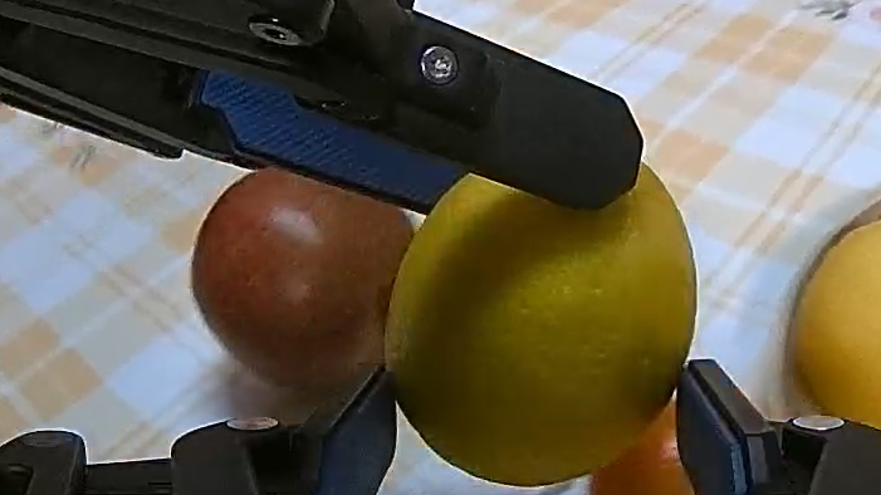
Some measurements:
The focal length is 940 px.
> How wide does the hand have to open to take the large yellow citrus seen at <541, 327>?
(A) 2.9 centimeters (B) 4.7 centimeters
(B)
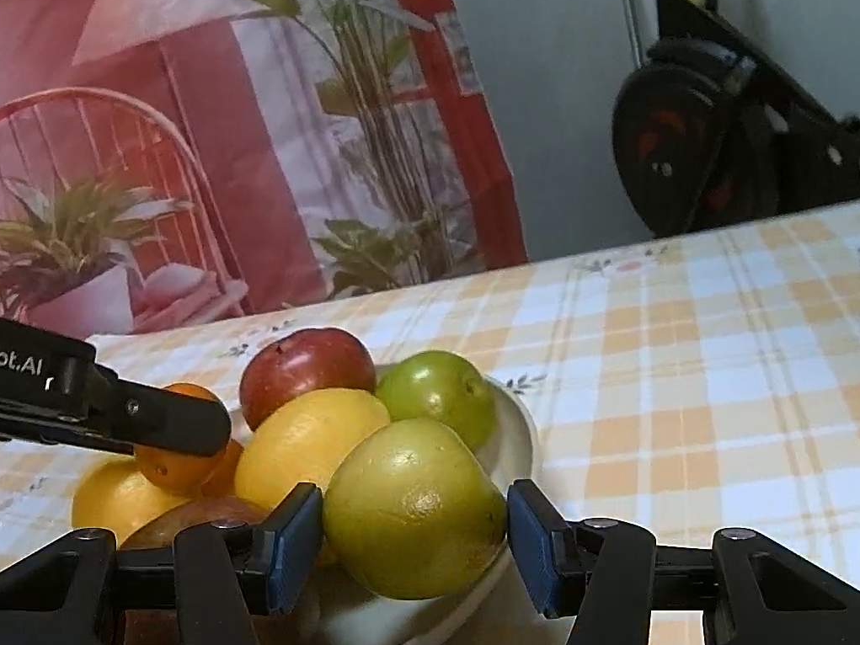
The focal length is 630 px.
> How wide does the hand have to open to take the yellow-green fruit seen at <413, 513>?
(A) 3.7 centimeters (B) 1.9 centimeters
(A)
